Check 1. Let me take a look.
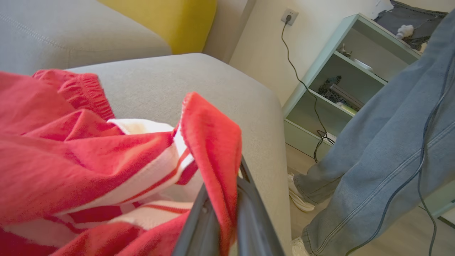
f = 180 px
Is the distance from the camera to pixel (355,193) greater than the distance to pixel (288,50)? No
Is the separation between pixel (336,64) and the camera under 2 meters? Yes
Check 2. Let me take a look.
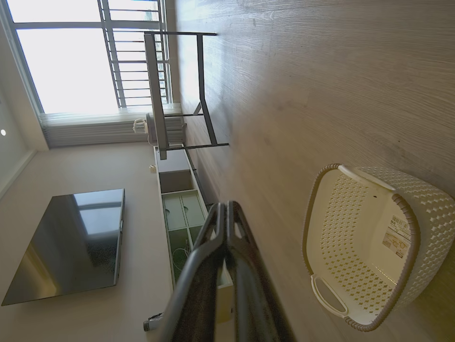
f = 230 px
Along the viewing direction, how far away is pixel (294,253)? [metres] 0.933
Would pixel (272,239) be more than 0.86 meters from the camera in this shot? Yes
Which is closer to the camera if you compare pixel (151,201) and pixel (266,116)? pixel (266,116)
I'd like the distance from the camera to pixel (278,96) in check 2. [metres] 0.934
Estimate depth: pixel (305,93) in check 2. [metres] 0.770
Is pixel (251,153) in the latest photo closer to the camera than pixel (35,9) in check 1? No
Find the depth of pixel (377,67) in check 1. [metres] 1.046
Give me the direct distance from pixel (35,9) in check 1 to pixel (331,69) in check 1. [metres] 1.344
